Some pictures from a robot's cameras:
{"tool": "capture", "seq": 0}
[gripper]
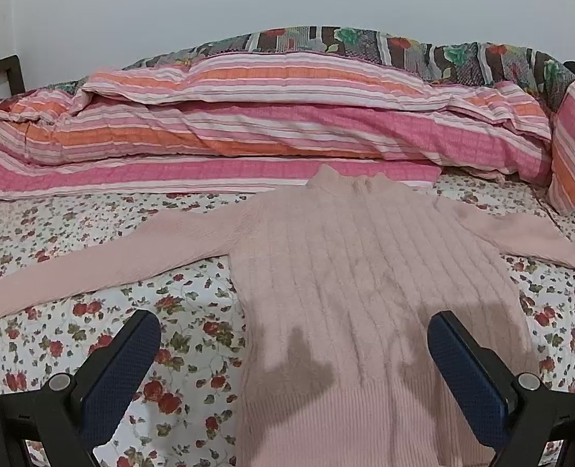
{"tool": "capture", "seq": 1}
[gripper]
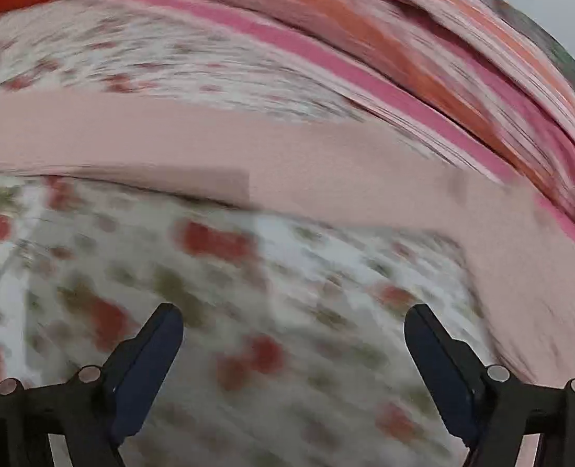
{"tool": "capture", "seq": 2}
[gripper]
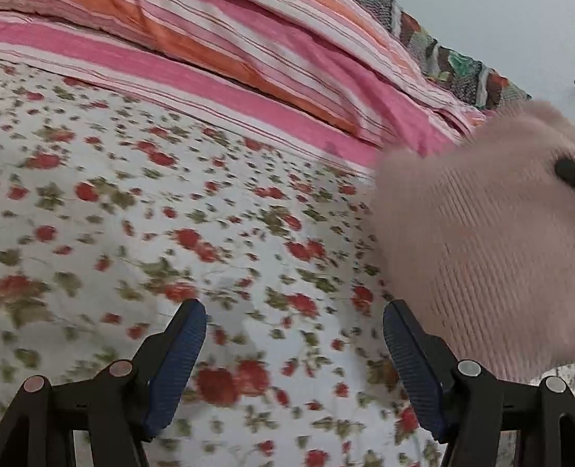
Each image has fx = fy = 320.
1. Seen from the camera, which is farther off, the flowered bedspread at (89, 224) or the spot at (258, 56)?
spot at (258, 56)
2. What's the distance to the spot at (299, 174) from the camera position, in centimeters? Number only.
37.1
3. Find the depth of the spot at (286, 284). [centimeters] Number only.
22.6
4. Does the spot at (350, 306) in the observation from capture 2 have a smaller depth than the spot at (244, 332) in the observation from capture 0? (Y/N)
Y
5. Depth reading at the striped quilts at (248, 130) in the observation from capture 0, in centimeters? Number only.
58.3
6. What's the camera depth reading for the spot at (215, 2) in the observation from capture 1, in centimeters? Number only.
38.7
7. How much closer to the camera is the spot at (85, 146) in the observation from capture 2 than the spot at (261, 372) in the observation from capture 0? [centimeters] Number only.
7.0
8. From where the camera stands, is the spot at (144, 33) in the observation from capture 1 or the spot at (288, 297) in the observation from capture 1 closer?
spot at (288, 297) in the observation from capture 1
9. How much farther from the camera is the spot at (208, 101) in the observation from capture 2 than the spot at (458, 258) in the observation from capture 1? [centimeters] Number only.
14.0
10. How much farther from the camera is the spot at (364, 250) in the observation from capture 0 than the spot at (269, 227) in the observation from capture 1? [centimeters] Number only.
25.2
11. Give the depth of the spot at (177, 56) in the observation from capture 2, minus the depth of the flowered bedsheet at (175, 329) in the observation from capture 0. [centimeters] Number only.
5.3
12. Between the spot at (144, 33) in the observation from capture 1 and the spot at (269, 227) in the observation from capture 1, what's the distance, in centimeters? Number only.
28.0
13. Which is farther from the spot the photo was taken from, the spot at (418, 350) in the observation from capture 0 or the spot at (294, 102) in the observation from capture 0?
spot at (294, 102) in the observation from capture 0
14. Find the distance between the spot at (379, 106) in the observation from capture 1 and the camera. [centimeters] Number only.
36.0
